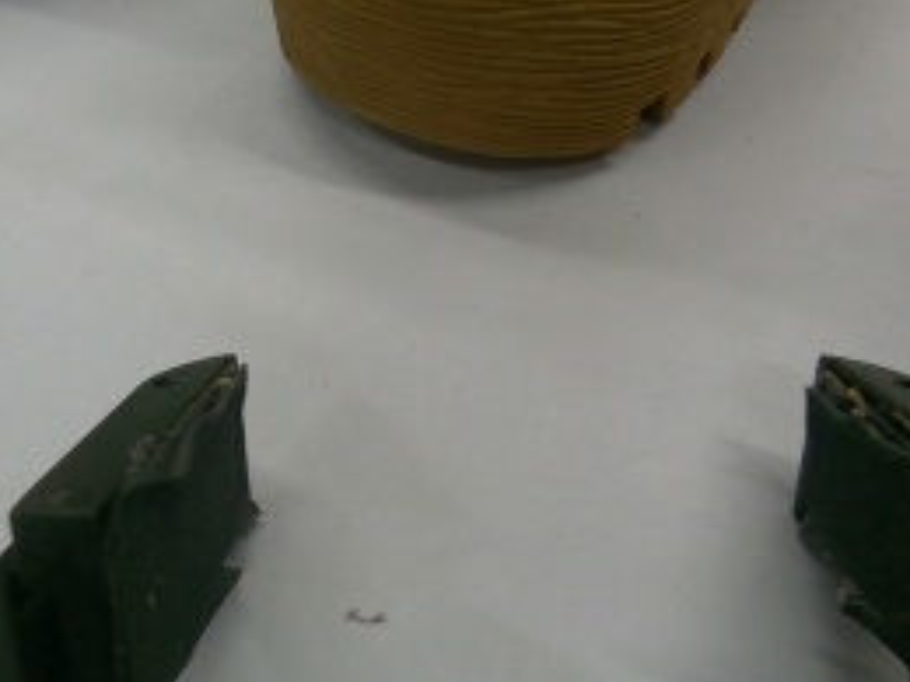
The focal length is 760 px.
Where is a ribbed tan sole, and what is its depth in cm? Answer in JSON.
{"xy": [502, 47], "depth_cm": 11.8}
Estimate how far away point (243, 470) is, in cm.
8.7
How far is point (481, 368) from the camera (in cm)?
11.8
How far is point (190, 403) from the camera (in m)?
0.078
